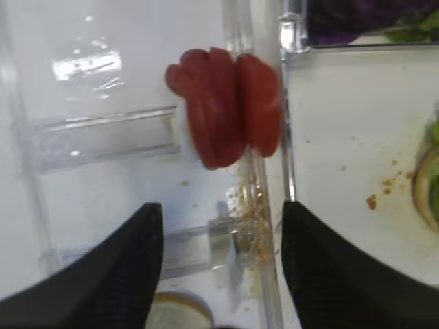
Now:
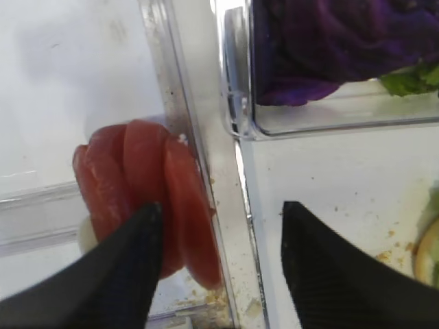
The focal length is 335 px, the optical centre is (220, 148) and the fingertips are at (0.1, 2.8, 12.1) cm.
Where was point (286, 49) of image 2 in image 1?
[323, 5]
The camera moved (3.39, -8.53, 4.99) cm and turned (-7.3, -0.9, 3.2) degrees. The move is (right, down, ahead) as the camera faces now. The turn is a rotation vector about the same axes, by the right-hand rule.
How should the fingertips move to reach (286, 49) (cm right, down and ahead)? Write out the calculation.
In image 1: (323, 5)
Lens distortion: small
Corrected for the turn = (323, 5) rotated by (7.3, 0.9, -3.2) degrees = (326, -56)
Parallax in y = -56 − 49 = -105 px
Pixels from centre = -56 − 148 = -204 px
Depth = (focal length × move down − pixels from centre × move ahead) / parallax = (335 × (-8.53) − (-204) × 4.99) / (-105) = (-2857.55 − (-1017.96)) / (-105) = -1839.59 / (-105) = 17.5 cm
Right of the camera = (x − centre x) × depth / focal length = (286 − 220) × 17.5 / 335 = 3.4 cm
Down from the camera = (y − centre y) × depth / focal length = (49 − 148) × 17.5 / 335 = -5.2 cm
Offset = (right, down, depth) − fingertips = (3.4, -5.2, 17.5) − (0.1, 2.8, 12.1) = (3.3, -8.0, 5.4) cm
Between the fingers? no
